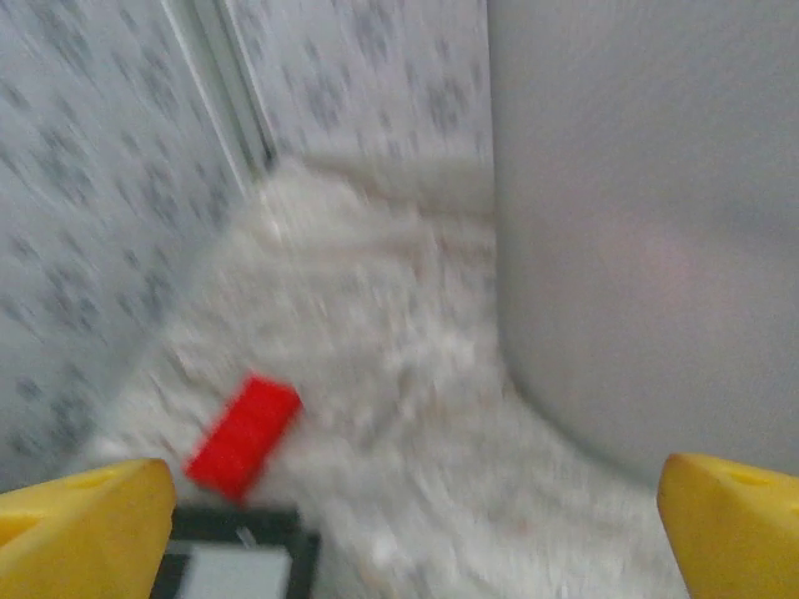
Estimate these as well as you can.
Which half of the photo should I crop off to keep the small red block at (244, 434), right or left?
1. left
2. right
2
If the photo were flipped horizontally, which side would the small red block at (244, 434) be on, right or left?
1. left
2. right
2
